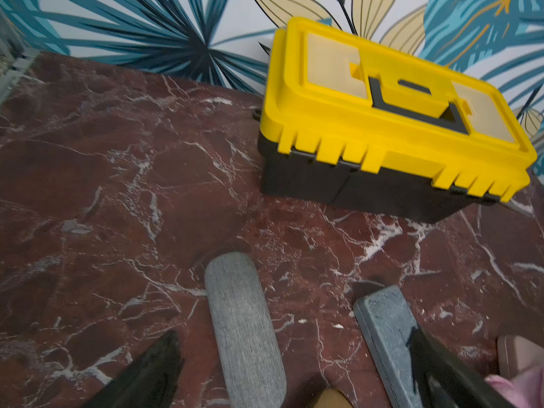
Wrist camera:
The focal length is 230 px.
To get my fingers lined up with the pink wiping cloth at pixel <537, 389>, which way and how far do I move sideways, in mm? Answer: right by 308 millimetres
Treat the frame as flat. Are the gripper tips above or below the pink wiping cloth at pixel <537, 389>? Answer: above
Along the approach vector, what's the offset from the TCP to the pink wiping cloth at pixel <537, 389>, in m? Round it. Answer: 0.10 metres
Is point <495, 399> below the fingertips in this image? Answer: yes
